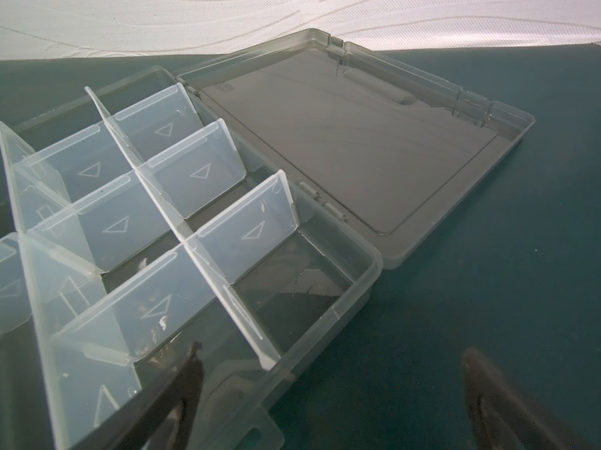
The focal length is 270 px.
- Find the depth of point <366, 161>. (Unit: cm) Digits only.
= 23.3
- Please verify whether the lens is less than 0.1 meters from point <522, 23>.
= No
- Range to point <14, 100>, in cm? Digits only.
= 40.3
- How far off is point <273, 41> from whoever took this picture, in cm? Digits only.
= 38.4
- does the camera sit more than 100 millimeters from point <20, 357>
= Yes
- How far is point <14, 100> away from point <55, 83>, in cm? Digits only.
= 5.1
